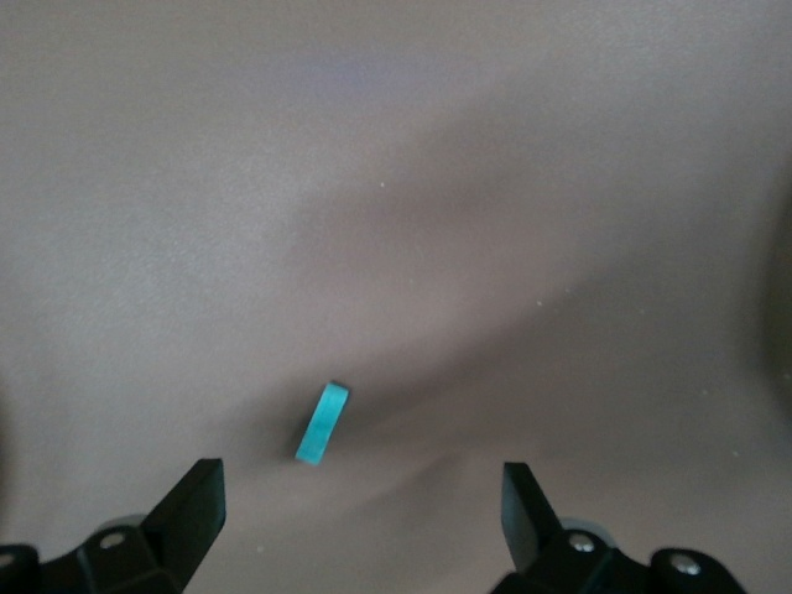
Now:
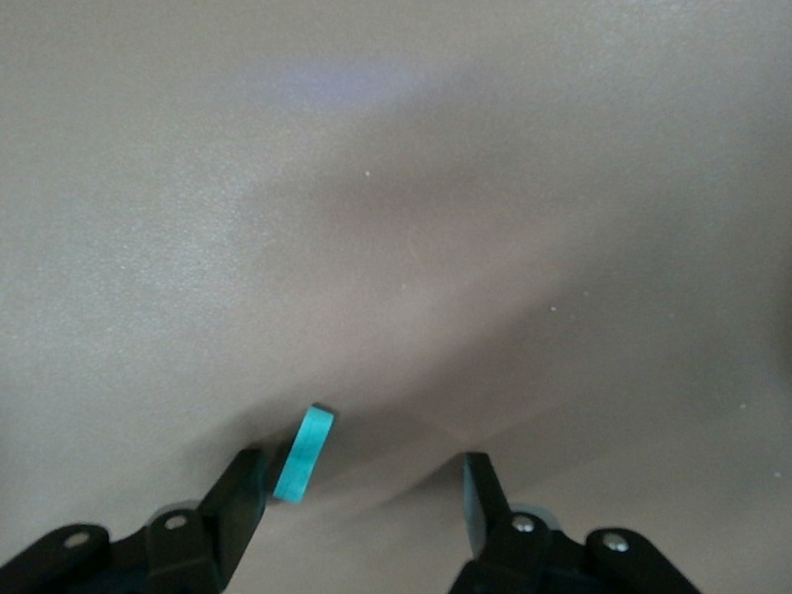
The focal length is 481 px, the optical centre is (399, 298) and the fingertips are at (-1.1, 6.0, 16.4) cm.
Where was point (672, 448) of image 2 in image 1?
[645, 428]
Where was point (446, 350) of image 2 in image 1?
[447, 337]
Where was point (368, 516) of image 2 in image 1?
[377, 478]
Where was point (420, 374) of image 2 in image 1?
[424, 356]
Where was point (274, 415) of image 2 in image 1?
[297, 389]
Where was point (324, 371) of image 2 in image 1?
[342, 352]
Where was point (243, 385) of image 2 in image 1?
[271, 363]
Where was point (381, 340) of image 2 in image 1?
[391, 327]
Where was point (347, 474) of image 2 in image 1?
[359, 441]
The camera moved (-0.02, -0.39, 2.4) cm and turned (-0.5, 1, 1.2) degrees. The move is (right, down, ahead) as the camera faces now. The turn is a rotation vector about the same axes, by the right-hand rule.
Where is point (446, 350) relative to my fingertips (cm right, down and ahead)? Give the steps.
In image 1: (447, 337)
Lens distortion: small
Without the rotation = (447, 337) rotated by (0.5, -1, -1.2) degrees = (439, 332)
Parallax in y = 332 - 350 = -18 px
Pixels from centre = 332 - 298 = 34 px
Depth = (focal length × move down - pixels from centre × move ahead) / parallax = (481 × (-0.39) - 34 × 2.4) / (-18) = (-187.59 - 81.6) / (-18) = -269.19 / (-18) = 15.0 cm
Right of the camera = (x - centre x) × depth / focal length = (446 - 399) × 15.0 / 481 = 1.5 cm
Down from the camera = (y - centre y) × depth / focal length = (350 - 298) × 15.0 / 481 = 1.6 cm
Offset = (right, down, depth) - fingertips = (1.5, 1.6, 15.0) - (-1.1, 6.0, 16.4) = (2.6, -4.4, -1.4) cm
Is that point where the fingertips would close? no
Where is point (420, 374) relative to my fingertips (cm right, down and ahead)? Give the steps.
In image 1: (424, 356)
Lens distortion: small
Without the rotation = (424, 356) rotated by (0.5, -1, -1.2) degrees = (417, 351)
Parallax in y = 351 - 374 = -23 px
Pixels from centre = 351 - 298 = 53 px
Depth = (focal length × move down - pixels from centre × move ahead) / parallax = (481 × (-0.39) - 53 × 2.4) / (-23) = (-187.59 - 127.2) / (-23) = -314.79 / (-23) = 13.7 cm
Right of the camera = (x - centre x) × depth / focal length = (420 - 399) × 13.7 / 481 = 0.6 cm
Down from the camera = (y - centre y) × depth / focal length = (374 - 298) × 13.7 / 481 = 2.2 cm
Offset = (right, down, depth) - fingertips = (0.6, 2.2, 13.7) - (-1.1, 6.0, 16.4) = (1.7, -3.8, -2.7) cm
Is that point where the fingertips would close? no
